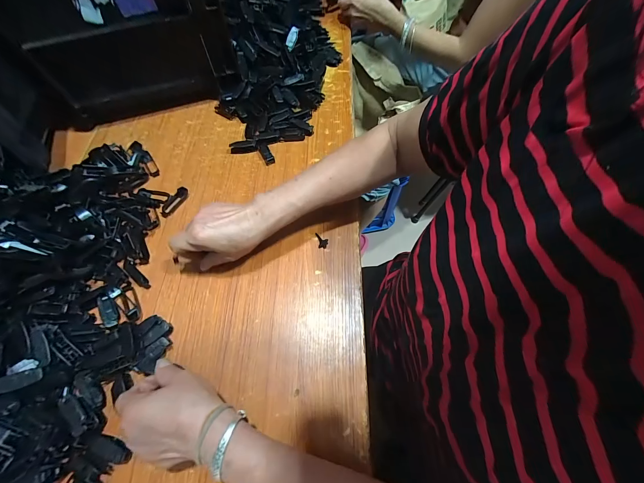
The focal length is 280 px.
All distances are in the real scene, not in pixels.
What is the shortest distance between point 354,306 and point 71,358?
1.161 ft

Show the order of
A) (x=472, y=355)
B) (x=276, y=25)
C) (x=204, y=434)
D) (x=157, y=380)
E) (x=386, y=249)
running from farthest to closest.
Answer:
1. (x=386, y=249)
2. (x=276, y=25)
3. (x=157, y=380)
4. (x=204, y=434)
5. (x=472, y=355)

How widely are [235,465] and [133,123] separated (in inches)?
23.68

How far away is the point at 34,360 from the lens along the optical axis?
32.8 cm

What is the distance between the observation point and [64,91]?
1.559 feet

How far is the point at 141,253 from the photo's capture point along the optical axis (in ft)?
1.383

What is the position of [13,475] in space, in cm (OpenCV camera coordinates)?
(-30.1, 22.9, 27.5)

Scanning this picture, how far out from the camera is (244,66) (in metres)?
0.535

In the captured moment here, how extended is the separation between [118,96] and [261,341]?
20.21 inches

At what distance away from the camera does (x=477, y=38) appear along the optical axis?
59.5cm

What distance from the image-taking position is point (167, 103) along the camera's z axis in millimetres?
560

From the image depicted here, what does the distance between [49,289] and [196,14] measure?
0.458m

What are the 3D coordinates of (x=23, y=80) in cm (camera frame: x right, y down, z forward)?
(-46.9, -25.2, 44.2)

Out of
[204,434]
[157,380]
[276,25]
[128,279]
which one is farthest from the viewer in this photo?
[276,25]

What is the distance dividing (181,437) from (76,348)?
0.646ft

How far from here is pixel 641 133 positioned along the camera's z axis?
147 mm

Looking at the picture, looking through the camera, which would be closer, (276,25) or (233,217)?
(233,217)

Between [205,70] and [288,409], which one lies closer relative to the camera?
[288,409]

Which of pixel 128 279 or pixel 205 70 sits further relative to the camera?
pixel 205 70

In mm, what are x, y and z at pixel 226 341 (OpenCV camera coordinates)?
(-126, 132, 372)

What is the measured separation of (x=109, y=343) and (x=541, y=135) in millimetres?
492

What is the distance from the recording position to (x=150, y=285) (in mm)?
406

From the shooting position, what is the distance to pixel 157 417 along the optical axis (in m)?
0.267
